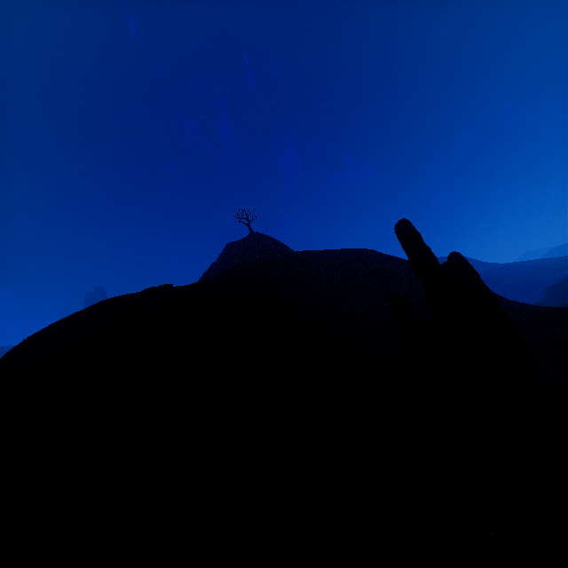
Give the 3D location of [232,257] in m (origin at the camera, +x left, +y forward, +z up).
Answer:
(5.92, 32.41, 2.99)

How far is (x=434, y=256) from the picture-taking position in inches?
187

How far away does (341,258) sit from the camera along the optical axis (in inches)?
965

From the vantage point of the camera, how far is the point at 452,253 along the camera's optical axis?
4.98 meters

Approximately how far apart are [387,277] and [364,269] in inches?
75.9

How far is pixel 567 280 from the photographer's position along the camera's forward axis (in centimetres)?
5672

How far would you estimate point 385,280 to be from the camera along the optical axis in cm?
2220

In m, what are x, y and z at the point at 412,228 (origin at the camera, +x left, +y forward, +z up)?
(-2.23, 4.94, 0.97)

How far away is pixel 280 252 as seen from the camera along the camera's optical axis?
99.5 feet

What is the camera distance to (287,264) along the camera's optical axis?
66.9 feet

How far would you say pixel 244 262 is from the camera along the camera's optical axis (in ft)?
92.2

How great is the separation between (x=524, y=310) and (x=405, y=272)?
7.87m

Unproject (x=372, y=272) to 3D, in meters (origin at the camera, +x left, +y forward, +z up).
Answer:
(-7.13, 22.94, 0.90)

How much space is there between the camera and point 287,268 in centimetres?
1948
